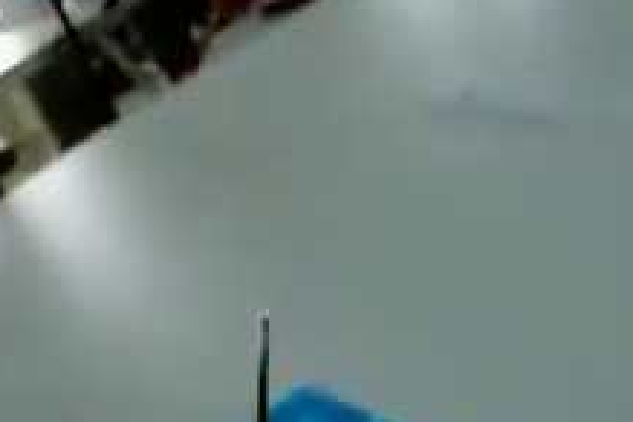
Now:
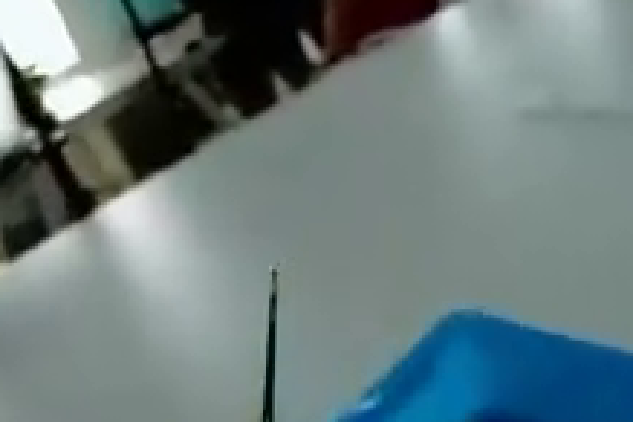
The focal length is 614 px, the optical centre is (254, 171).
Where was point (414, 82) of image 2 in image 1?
[327, 63]
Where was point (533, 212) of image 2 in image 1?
[436, 229]
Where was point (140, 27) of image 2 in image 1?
out of view
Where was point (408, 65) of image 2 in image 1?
[322, 39]
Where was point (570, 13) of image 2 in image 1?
out of view
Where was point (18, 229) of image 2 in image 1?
out of view
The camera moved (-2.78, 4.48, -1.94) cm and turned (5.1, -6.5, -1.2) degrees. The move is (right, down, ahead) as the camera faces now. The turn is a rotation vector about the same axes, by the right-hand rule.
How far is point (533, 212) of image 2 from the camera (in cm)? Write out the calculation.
Same point in image 1: (436, 229)
Lens distortion: too large to triangulate
Depth by eye ≈ 37.1 cm
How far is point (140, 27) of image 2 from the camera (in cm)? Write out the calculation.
Same point in image 1: out of view, so can't triangulate
Depth by eye ≈ 194.8 cm
